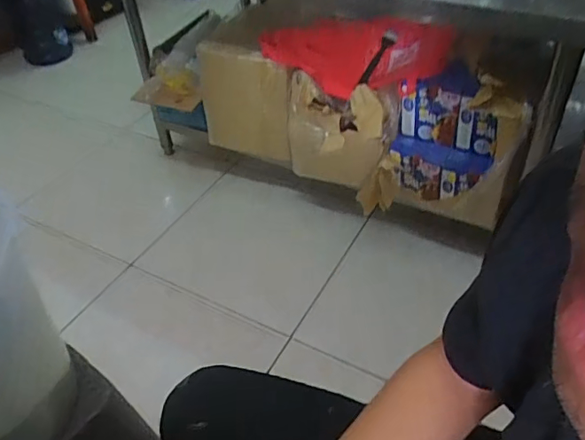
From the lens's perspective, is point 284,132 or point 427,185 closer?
point 427,185

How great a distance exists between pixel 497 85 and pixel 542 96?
0.378 ft

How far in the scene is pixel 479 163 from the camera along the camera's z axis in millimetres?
1244

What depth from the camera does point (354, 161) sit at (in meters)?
1.425

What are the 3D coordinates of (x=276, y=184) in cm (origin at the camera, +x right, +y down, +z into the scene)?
(-5.7, -12.9, 185.0)

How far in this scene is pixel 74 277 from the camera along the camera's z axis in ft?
5.373

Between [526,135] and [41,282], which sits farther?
[41,282]

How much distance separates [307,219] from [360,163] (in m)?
0.314

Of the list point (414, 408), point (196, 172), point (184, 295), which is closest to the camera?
point (414, 408)

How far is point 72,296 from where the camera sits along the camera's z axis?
1618mm

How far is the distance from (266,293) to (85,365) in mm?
899

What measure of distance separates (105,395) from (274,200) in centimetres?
103.1

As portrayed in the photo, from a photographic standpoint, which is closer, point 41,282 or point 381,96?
point 381,96

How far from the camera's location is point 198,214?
1.658m

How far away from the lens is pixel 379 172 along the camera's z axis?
4.450 feet

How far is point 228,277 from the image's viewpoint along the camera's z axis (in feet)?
5.370

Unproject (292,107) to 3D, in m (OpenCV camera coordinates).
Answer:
(0.001, -0.313, 1.400)

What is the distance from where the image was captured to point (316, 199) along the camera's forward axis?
5.536 ft

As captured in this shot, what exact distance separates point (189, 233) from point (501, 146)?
0.953 metres

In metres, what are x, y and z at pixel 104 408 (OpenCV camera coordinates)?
(-0.286, 0.286, 0.763)

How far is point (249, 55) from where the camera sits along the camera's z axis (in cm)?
139.8

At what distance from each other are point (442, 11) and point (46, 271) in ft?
4.472

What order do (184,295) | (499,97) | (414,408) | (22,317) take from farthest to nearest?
(184,295)
(499,97)
(22,317)
(414,408)
